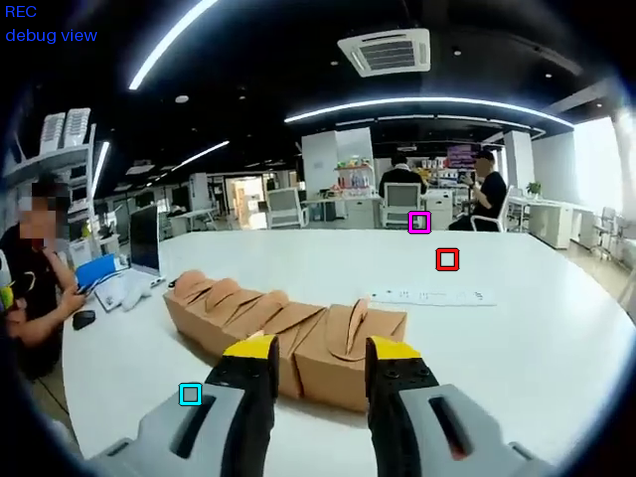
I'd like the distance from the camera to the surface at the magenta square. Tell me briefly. About 2.29 m from the camera.
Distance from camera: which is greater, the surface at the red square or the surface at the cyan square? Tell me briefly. The surface at the red square is more distant.
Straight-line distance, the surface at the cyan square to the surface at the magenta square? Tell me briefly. That's roughly 2.56 m.
